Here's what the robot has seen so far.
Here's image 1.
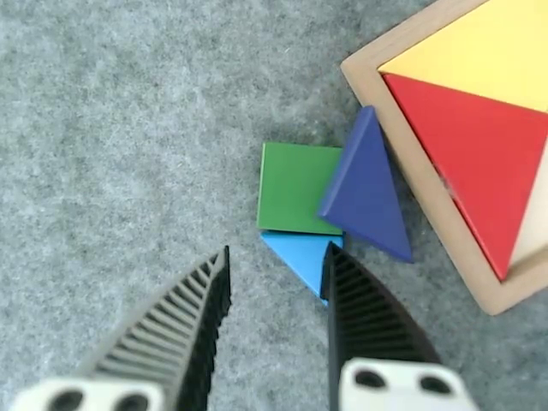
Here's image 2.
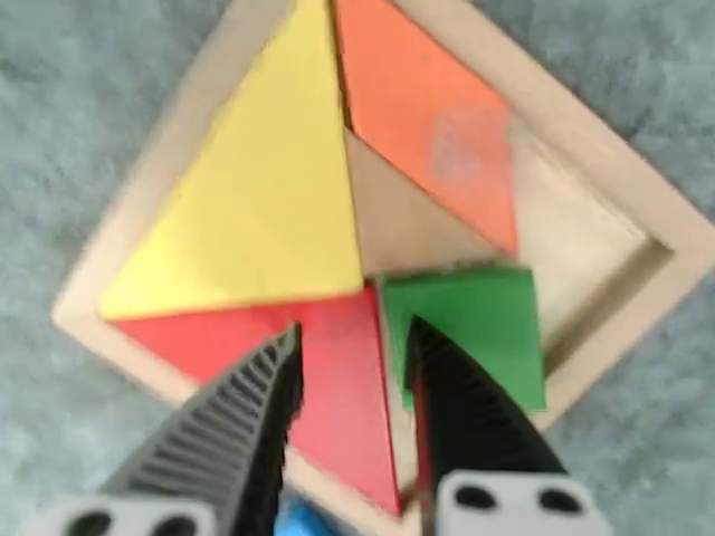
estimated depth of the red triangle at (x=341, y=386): 0.135 m.
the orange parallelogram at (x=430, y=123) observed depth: 0.106 m.
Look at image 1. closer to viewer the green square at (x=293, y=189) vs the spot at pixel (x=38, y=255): The green square at (x=293, y=189).
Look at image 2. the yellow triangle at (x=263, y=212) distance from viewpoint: 0.119 m.
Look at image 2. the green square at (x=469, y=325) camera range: 0.121 m.
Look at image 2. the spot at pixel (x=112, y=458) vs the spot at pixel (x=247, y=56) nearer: The spot at pixel (x=247, y=56).
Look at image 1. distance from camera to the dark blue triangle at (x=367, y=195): 0.147 m.
